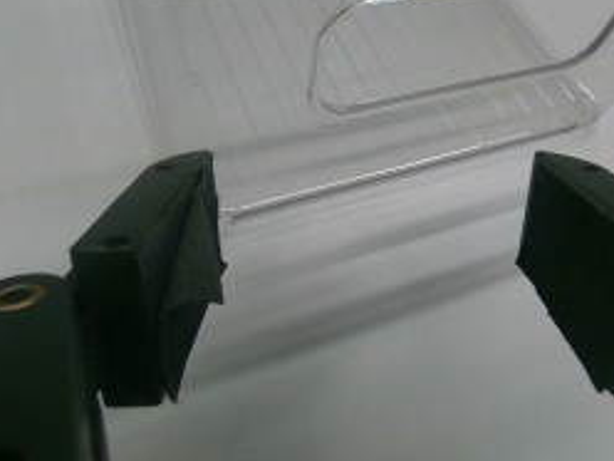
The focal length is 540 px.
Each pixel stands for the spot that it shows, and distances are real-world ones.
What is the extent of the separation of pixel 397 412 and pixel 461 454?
19 millimetres

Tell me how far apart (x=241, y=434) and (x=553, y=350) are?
0.09m

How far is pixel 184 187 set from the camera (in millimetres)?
93

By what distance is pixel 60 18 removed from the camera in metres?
0.19

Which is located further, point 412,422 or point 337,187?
point 337,187

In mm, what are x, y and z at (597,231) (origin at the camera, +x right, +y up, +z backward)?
(47, 0, -84)

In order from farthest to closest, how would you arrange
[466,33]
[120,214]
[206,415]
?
[466,33] > [206,415] > [120,214]

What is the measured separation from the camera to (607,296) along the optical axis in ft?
0.27

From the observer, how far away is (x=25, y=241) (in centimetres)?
14.9

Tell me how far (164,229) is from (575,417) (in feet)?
0.39

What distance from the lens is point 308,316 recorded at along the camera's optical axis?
14.5 cm

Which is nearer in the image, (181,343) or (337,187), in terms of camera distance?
(181,343)

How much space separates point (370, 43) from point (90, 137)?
0.10 metres

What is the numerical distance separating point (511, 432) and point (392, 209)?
0.07 m

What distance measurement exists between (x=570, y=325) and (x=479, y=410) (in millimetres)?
52

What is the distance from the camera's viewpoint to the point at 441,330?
146 mm

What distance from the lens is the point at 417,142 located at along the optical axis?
17.7 centimetres

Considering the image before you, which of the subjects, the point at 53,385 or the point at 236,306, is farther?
the point at 236,306

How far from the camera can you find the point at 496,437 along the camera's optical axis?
0.13 meters

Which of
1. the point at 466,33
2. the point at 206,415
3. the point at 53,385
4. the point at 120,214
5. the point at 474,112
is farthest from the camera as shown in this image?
the point at 466,33

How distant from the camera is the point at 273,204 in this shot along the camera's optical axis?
16.0cm

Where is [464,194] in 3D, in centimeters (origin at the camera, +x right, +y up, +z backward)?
(5.1, 1.1, -16.9)

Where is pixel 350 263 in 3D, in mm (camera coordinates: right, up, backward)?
(13, -10, -154)
